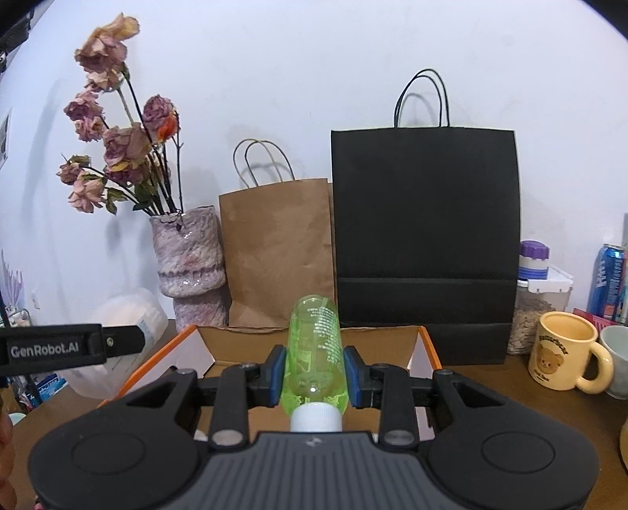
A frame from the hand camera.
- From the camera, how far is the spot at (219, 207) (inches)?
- It's 20.8 in away.
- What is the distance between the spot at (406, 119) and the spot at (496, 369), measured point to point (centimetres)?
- My estimate is 40.3 cm.
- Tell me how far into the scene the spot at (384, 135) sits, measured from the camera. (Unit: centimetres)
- Looks like 32.8 cm.
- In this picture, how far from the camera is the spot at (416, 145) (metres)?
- Around 0.319 m.
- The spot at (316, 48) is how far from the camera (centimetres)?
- About 39.0 cm.
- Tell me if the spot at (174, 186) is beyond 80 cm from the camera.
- Nope.
